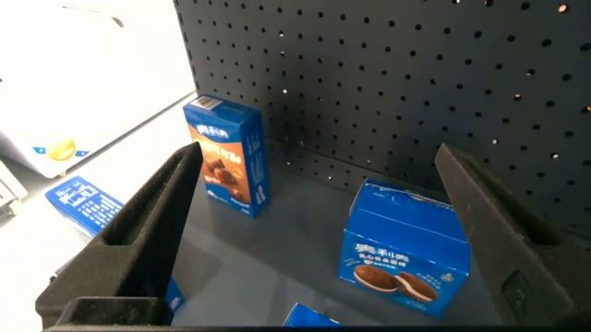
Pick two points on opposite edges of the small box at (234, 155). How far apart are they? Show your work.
Actual span ≈ 16.1 cm
Edges: (218, 98), (252, 217)
Span in the image = √((252 - 218)² + (217 - 98)²) = 124 px
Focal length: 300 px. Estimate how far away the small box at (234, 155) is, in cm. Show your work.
Distance = focal length × actual span / span in the image = 300 × 16.1 / 124 = 39.0 cm
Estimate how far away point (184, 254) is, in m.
0.374
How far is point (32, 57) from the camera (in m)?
1.614
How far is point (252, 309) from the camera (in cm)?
32.3
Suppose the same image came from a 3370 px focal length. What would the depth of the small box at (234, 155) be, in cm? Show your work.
Distance = focal length × actual span / span in the image = 3370 × 16.1 / 124 = 437.6 cm
